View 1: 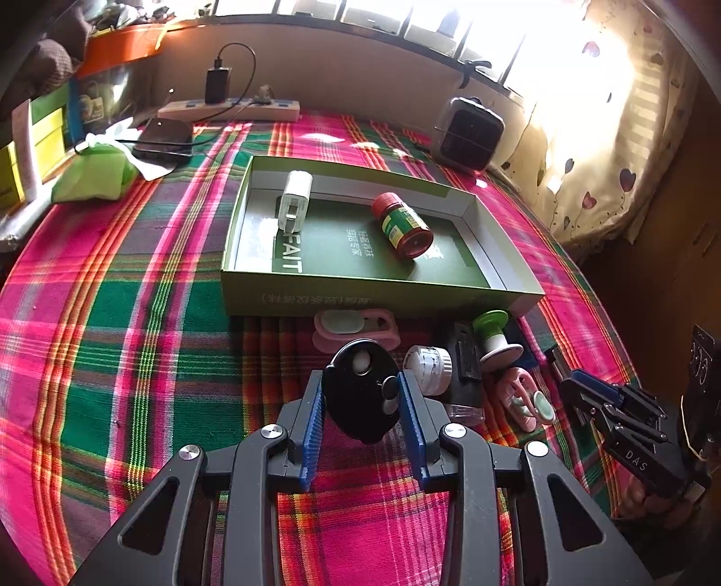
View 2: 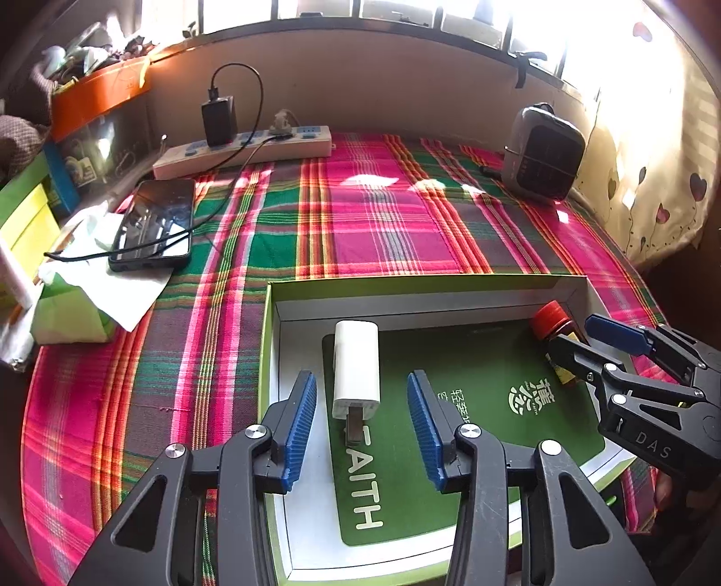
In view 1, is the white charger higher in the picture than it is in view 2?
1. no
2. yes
2
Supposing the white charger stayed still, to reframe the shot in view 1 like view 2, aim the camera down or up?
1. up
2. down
1
